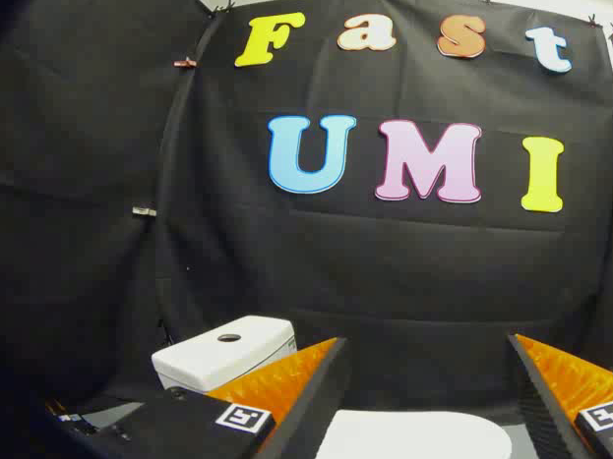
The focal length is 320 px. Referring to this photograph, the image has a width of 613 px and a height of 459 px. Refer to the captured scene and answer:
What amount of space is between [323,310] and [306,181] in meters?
0.505

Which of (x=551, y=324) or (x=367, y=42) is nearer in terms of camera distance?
(x=551, y=324)

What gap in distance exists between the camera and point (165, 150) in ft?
4.024

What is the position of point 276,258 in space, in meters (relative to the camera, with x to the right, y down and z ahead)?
(-0.105, 0.114, 1.107)

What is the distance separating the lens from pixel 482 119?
39.27 inches

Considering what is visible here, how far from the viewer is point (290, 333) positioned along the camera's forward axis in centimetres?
68.2

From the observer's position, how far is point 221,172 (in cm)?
116.1

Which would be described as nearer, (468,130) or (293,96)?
(468,130)

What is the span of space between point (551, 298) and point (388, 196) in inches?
29.11

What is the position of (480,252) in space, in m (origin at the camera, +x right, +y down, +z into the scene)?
(0.570, 0.095, 0.957)

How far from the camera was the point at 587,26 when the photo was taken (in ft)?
3.036

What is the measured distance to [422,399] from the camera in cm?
100.3

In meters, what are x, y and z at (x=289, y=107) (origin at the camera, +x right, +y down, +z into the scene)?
(-0.094, -0.520, 1.166)

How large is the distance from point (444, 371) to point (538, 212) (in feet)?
2.469

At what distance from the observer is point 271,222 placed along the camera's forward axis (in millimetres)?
1114

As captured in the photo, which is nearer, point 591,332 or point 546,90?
point 591,332

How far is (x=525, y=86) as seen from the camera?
3.203 feet

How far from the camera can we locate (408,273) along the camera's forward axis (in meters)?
1.014

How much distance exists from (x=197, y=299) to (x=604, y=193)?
1.675 metres

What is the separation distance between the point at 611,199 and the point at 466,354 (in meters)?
0.913

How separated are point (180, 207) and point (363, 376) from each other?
97.6 cm
